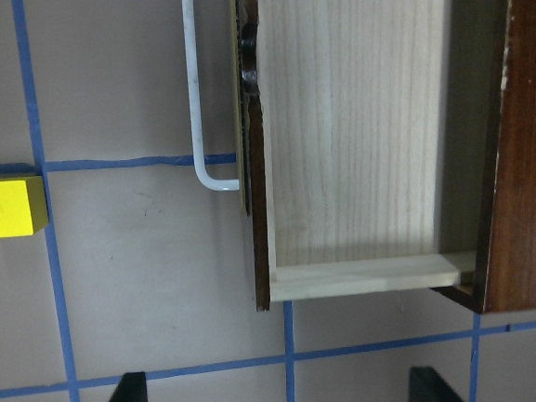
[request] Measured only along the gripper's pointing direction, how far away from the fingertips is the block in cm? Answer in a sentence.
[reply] It's 21.7 centimetres.
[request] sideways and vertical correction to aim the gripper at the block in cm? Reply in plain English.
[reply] Needs 21.7 centimetres to the left and 4.9 centimetres up to point at the block.
